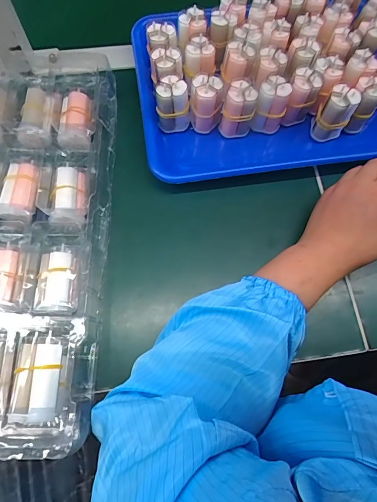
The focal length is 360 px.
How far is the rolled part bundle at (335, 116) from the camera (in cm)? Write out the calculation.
Endpoints: (349, 87), (317, 142)
Physical size ≈ 7.4 cm
Size in the image = sqrt((349 - 317)^2 + (142 - 87)^2) = 64 px
Distance from the camera = focal length * physical size / size in the image = 360 * 7.4 / 64 = 41.6 cm
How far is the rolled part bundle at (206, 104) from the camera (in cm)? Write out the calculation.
Endpoints: (207, 75), (202, 134)
Physical size ≈ 6.8 cm
Size in the image = sqrt((207 - 202)^2 + (134 - 75)^2) = 59 px
Distance from the camera = focal length * physical size / size in the image = 360 * 6.8 / 59 = 41.5 cm
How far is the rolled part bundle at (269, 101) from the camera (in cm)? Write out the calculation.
Endpoints: (280, 76), (262, 133)
Physical size ≈ 7.0 cm
Size in the image = sqrt((280 - 262)^2 + (133 - 76)^2) = 60 px
Distance from the camera = focal length * physical size / size in the image = 360 * 7.0 / 60 = 42.0 cm
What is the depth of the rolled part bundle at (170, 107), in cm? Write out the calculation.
Endpoints: (169, 75), (174, 132)
Physical size ≈ 6.7 cm
Size in the image = sqrt((174 - 169)^2 + (132 - 75)^2) = 57 px
Distance from the camera = focal length * physical size / size in the image = 360 * 6.7 / 57 = 42.3 cm
